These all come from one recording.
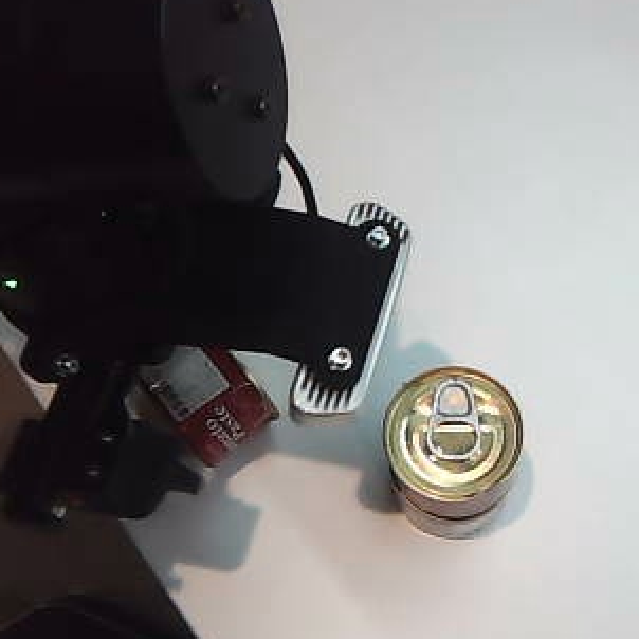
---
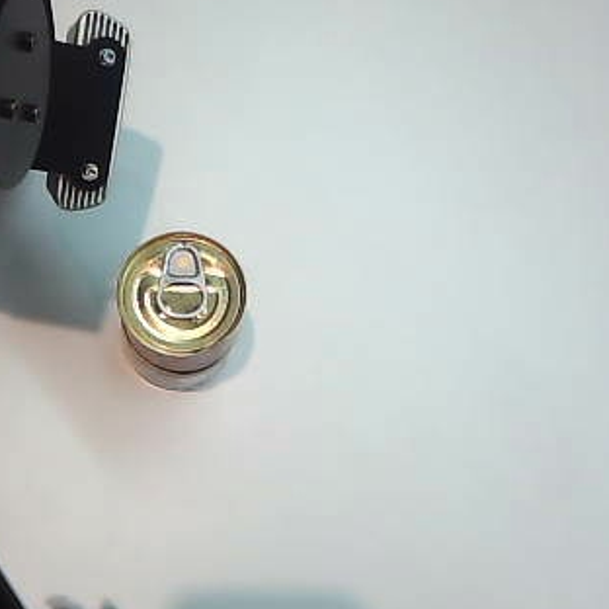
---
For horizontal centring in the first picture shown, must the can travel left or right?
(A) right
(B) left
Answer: (B) left
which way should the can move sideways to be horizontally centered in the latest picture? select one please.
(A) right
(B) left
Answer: (A) right
